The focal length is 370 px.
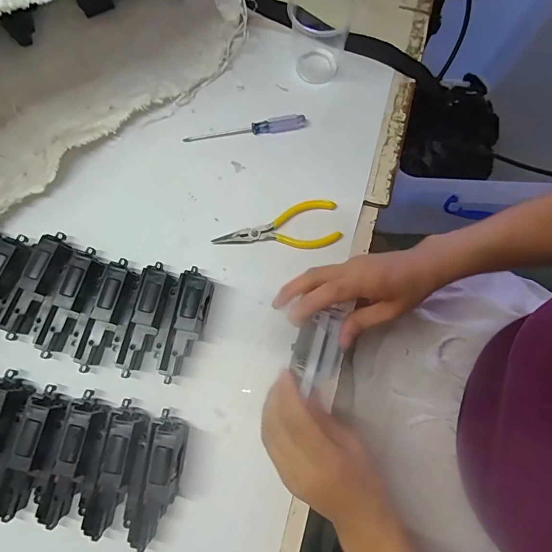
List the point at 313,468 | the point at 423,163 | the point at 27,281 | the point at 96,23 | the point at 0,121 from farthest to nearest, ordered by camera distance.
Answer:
the point at 423,163 → the point at 96,23 → the point at 0,121 → the point at 27,281 → the point at 313,468

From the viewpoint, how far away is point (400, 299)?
319 millimetres

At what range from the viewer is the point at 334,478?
27.3 cm

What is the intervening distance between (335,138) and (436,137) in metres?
0.862

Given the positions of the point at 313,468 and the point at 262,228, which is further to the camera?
the point at 262,228

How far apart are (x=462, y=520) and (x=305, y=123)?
42.6 cm

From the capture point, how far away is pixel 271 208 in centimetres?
38.9

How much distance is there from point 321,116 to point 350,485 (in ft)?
1.158

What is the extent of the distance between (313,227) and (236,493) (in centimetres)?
25.6

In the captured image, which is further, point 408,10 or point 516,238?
point 408,10

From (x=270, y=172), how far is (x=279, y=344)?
0.178 m

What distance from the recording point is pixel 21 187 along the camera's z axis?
15.40 inches

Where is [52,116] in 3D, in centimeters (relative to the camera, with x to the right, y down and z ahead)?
(-23.6, -16.9, 39.5)

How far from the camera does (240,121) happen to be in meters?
0.398

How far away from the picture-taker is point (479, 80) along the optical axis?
1.126 metres

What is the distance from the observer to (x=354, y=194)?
1.272 ft

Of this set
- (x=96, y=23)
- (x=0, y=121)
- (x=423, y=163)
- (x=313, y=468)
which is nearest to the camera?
(x=313, y=468)

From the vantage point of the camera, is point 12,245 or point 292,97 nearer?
point 12,245

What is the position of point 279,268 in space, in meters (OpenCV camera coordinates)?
(0.004, -0.007, 0.374)

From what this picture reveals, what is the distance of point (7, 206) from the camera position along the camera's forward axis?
377mm

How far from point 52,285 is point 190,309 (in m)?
0.136

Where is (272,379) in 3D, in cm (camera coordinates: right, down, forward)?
(-0.3, 9.7, 35.1)

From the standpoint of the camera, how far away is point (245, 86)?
0.411 meters
